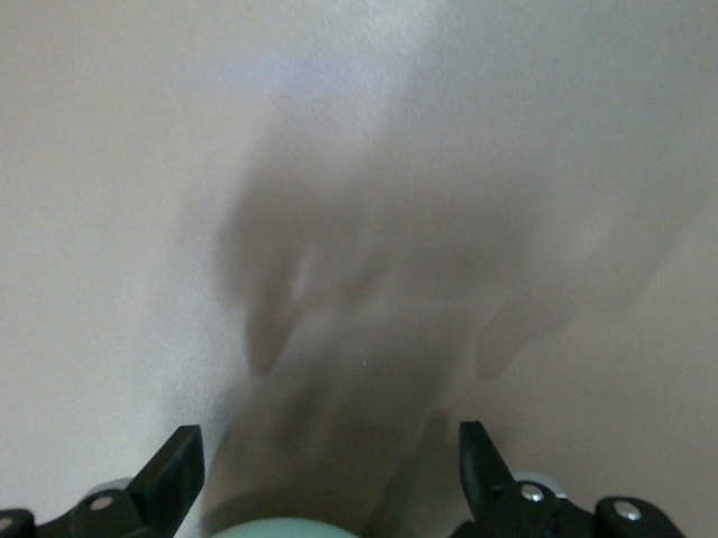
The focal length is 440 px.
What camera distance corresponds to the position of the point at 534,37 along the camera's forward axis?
0.13 meters

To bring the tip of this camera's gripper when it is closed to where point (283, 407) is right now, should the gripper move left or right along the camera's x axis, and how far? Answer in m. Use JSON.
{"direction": "left", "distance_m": 0.021}

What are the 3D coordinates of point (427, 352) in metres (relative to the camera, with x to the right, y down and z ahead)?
(0.025, 0.031, 0.164)

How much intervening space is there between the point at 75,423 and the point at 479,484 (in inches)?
6.34

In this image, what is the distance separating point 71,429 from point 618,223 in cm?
22.6

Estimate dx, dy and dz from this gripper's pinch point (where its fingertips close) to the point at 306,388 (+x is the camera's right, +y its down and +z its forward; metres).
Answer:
(-0.011, -0.014, 0.006)

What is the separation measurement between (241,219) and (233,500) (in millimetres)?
124

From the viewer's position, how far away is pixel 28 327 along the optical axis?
0.17 m

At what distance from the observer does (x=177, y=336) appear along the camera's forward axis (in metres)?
0.17

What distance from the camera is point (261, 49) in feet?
0.44

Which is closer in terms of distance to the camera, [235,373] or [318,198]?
[318,198]

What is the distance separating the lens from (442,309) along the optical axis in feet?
0.52

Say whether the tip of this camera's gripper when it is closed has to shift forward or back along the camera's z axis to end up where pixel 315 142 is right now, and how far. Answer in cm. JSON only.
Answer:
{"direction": "back", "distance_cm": 2.1}

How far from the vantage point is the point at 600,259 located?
0.15m

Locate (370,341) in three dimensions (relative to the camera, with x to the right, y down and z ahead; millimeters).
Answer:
(3, 27, 163)

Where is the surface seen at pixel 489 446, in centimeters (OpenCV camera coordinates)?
(3.8, 5.3, 12.9)

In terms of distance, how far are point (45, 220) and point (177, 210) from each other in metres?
0.05

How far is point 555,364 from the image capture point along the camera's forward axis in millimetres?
163

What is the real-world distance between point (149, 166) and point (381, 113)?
81 mm

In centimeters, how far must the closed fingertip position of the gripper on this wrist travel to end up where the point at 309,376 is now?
2.2

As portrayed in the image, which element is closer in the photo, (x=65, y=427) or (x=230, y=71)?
(x=230, y=71)

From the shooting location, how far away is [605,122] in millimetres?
137

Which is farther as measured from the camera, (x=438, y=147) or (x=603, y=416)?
(x=603, y=416)

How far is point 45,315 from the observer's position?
0.542 feet

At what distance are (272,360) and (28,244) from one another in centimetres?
9.8
